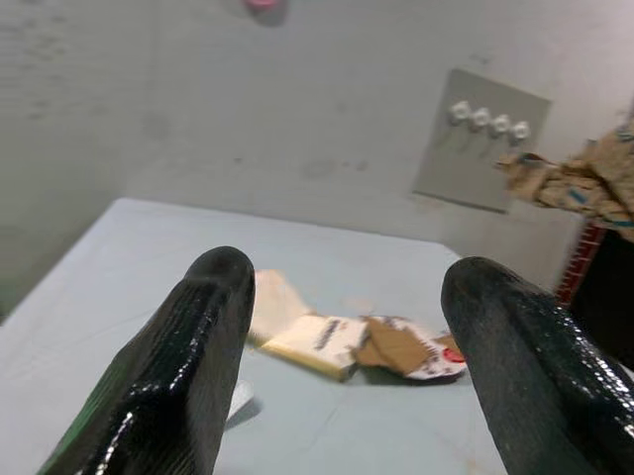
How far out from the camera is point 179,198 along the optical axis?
86.4 cm

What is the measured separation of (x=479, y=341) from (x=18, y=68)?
1.045 metres

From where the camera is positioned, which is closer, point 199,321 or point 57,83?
point 199,321

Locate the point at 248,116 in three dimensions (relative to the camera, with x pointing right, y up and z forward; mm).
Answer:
(-153, 263, 846)

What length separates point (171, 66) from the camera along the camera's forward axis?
0.825 meters

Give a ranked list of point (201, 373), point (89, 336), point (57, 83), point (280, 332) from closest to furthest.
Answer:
point (201, 373) → point (89, 336) → point (280, 332) → point (57, 83)

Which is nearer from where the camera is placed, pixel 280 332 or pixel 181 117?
pixel 280 332

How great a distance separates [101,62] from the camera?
0.824 m

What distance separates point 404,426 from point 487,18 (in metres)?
0.909

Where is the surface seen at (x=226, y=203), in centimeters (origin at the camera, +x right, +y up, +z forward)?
(-20.6, 8.2, 88.0)

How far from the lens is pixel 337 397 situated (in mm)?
357

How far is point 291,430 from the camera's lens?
0.999 ft

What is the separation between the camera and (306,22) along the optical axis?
82.1 centimetres

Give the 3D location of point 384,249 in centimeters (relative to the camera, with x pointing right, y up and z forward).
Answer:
(13.9, -2.0, 87.0)

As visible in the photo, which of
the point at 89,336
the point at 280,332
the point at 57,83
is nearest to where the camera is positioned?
the point at 89,336

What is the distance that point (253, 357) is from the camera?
1.255 feet

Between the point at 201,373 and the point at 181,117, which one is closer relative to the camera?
the point at 201,373

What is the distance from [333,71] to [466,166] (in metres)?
0.407

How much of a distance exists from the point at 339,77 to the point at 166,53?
1.185 ft

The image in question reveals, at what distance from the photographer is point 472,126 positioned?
0.968 m

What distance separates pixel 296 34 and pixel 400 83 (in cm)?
25.0

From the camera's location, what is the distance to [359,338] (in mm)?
430

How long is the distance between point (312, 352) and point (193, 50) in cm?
70.5
